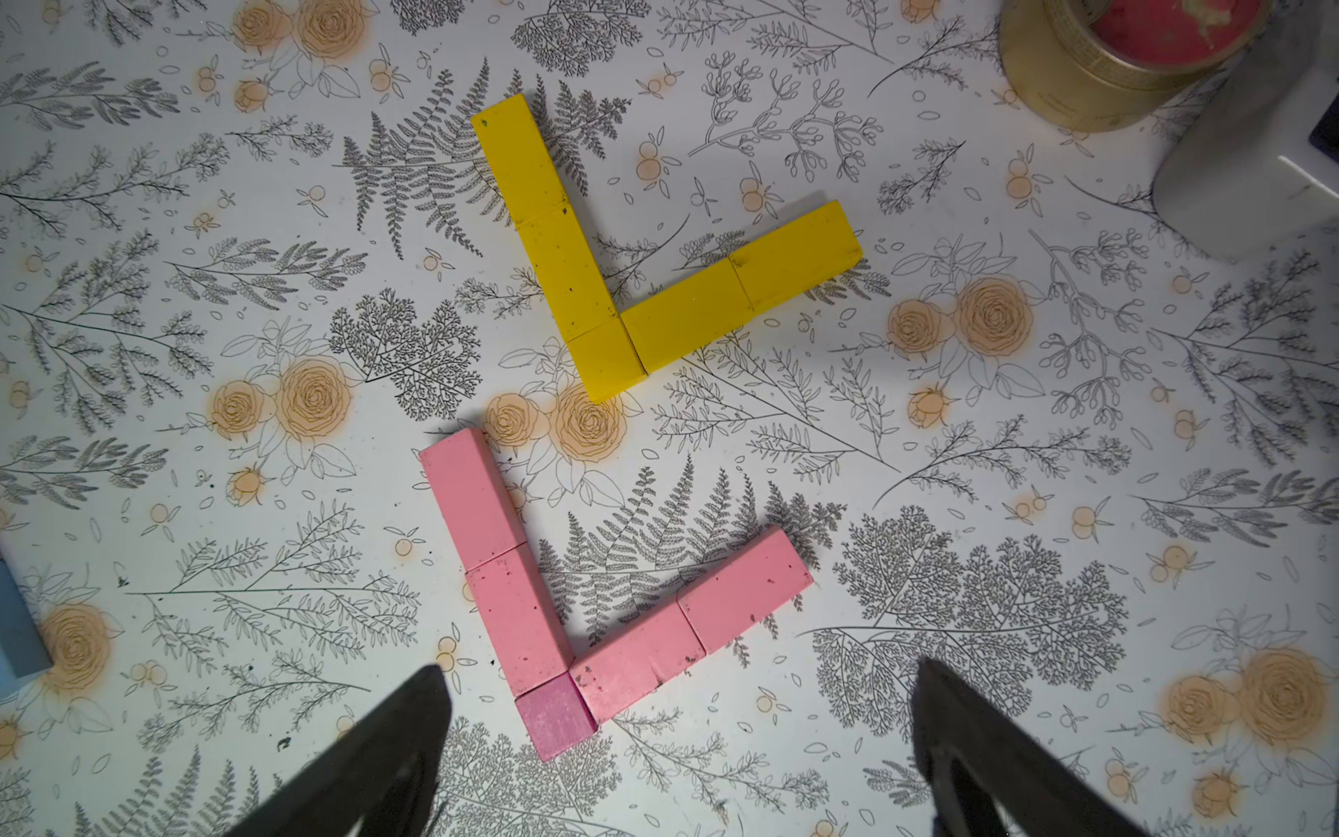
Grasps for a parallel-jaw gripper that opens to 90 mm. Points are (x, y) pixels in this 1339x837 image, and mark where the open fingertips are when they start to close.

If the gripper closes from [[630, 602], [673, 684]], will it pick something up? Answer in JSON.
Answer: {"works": true}

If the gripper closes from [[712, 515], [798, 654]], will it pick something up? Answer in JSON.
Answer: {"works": false, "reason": "off_balance"}

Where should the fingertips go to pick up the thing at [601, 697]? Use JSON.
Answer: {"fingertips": [[612, 572], [685, 721]]}

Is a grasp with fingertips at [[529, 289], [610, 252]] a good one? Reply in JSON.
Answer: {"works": true}

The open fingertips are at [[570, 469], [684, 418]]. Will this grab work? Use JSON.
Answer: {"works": false, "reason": "misses"}

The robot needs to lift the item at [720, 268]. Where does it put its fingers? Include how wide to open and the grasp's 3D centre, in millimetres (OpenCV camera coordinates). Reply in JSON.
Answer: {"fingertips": [[532, 335], [633, 269]], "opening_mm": 62, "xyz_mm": [-49, -59, 248]}

